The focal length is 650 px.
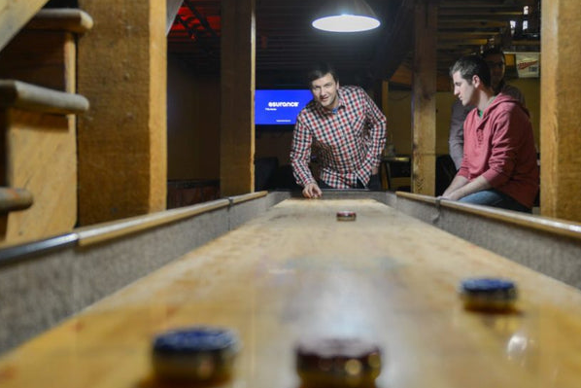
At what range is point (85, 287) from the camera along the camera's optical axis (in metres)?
1.37

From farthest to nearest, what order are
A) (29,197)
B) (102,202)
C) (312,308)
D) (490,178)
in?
(490,178)
(102,202)
(29,197)
(312,308)

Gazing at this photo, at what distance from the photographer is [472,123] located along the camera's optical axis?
477 cm

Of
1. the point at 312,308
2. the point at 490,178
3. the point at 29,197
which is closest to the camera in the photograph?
the point at 312,308

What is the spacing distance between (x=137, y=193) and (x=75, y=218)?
0.25 m

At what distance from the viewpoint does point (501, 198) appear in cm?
421

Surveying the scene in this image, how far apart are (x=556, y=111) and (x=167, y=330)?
97.9 inches

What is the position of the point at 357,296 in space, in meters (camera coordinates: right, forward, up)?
(0.14, 1.38, -0.22)

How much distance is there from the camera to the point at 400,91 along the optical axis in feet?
52.9

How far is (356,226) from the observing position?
3063 mm

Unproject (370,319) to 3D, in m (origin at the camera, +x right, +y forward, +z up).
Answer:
(0.15, 1.18, -0.23)

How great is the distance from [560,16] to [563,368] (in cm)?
254

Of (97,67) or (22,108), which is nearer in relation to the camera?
(22,108)

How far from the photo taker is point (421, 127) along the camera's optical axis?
307 inches

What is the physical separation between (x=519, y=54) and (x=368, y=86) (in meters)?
5.37

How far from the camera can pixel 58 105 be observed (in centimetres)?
222

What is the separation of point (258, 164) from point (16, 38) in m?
11.5

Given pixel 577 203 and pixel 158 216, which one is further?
pixel 577 203

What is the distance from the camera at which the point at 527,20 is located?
9.72 m

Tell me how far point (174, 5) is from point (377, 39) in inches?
280

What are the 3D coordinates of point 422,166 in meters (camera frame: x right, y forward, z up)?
(1.61, 7.82, 0.33)

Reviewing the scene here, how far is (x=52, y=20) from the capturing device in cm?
248

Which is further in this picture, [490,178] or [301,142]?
[301,142]
